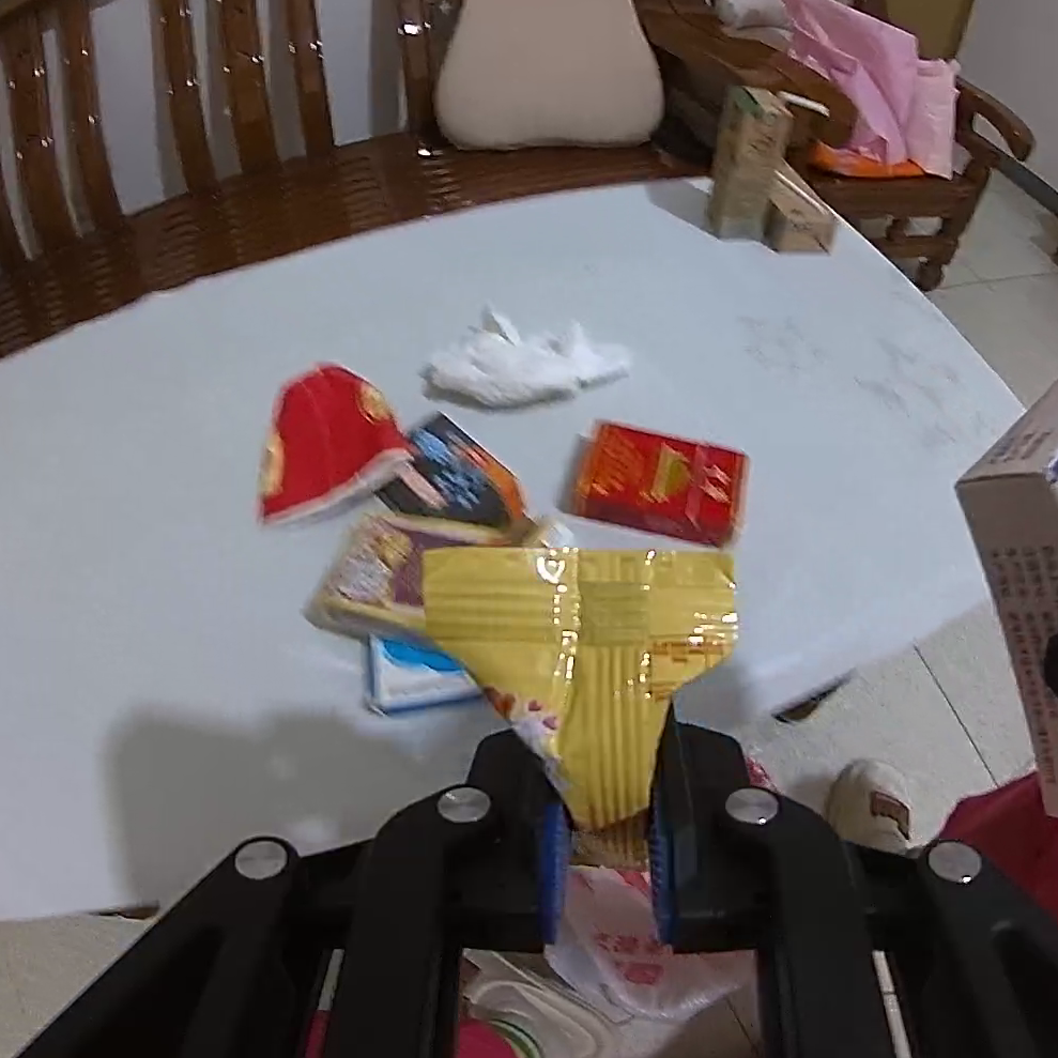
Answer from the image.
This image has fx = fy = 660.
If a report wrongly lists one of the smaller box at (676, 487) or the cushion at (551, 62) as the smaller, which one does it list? The cushion
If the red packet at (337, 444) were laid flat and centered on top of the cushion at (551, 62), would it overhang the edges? No
